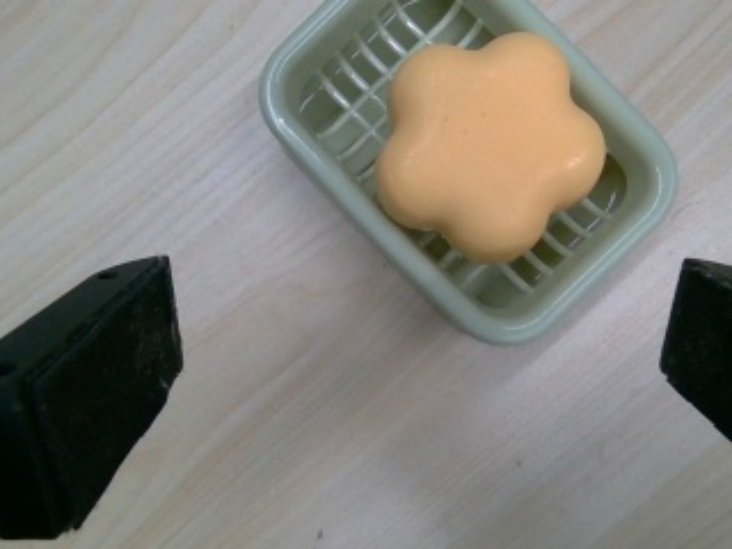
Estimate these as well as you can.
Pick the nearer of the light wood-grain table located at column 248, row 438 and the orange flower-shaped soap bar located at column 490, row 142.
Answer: The orange flower-shaped soap bar
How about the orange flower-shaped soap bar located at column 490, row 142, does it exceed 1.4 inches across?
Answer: Yes
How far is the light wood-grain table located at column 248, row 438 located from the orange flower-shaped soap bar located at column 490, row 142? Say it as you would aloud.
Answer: Five inches
